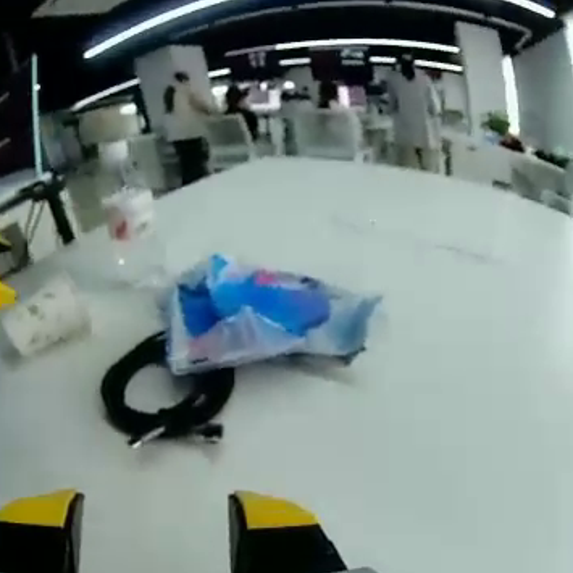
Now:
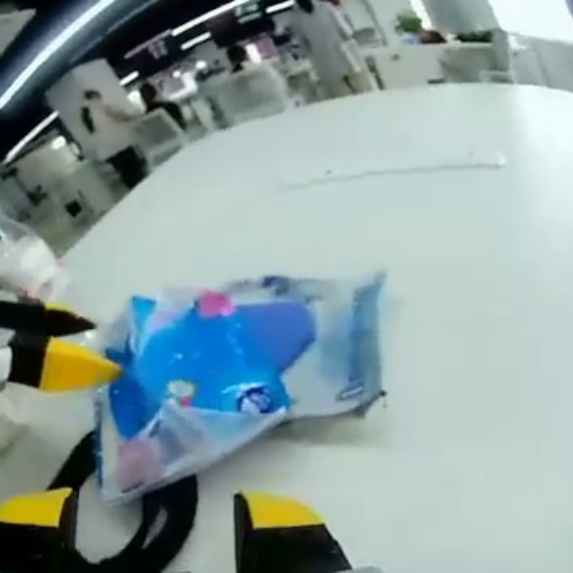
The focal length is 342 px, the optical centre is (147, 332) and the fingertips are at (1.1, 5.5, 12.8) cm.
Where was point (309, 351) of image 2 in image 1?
[324, 323]
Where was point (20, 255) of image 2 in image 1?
[131, 196]
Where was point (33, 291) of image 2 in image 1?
[131, 225]
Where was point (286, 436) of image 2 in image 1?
[298, 364]
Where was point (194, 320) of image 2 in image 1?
[251, 283]
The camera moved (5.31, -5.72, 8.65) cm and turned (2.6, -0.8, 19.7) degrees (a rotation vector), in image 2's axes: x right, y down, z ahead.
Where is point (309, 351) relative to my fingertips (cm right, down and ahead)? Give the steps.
In image 1: (324, 323)
Lens distortion: too large to triangulate
Estimated depth ≈ 17.5 cm
Right of the camera ≈ 9.0 cm
Down from the camera ≈ 1.1 cm
Offset = (right, down, depth) - fingertips = (9.0, 1.1, 17.5) - (1.1, 5.5, 12.8) = (7.9, -4.4, 4.7) cm
Would closing now pinch that exact spot? no
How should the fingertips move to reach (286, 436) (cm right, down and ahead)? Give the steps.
In image 1: (298, 364)
Lens distortion: too large to triangulate
Estimated depth ≈ 16.0 cm
Right of the camera ≈ 7.1 cm
Down from the camera ≈ 5.4 cm
Offset = (right, down, depth) - fingertips = (7.1, 5.4, 16.0) - (1.1, 5.5, 12.8) = (6.0, -0.1, 3.2) cm
Would closing now pinch that exact spot? no
